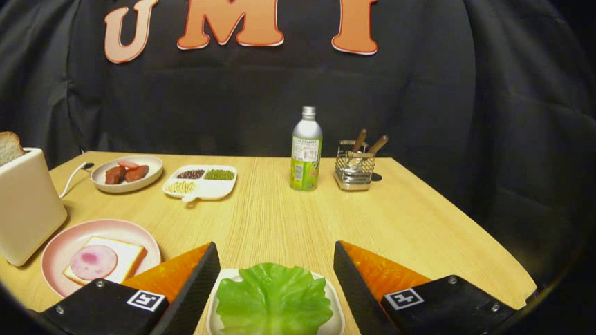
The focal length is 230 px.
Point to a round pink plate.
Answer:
(61, 251)

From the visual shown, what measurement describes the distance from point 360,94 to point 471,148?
1.705 feet

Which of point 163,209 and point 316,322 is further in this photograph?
point 163,209

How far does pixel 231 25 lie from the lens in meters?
0.573

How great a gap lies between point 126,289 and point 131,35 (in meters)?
1.000

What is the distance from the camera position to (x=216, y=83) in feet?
2.202

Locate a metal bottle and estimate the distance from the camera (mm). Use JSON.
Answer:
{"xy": [305, 150], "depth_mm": 463}

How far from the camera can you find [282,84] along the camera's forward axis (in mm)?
682

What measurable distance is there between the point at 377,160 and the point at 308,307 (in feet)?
1.996

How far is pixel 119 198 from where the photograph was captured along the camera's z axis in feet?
1.266

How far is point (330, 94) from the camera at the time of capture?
0.700 metres

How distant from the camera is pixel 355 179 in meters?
0.500

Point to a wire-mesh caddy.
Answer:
[355, 168]

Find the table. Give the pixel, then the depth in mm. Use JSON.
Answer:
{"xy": [279, 220], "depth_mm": 398}

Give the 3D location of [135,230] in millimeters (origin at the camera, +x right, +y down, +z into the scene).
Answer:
(-239, 114, 264)

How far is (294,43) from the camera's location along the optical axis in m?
0.616

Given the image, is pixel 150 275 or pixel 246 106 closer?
pixel 150 275

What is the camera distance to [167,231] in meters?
0.328

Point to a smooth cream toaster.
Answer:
(16, 207)

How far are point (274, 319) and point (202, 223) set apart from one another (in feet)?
0.817

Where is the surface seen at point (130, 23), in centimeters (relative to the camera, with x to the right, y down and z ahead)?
(-65.7, -65.3, 52.6)

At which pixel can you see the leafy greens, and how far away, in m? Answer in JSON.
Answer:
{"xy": [272, 310], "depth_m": 0.184}

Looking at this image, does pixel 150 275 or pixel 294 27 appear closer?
pixel 150 275
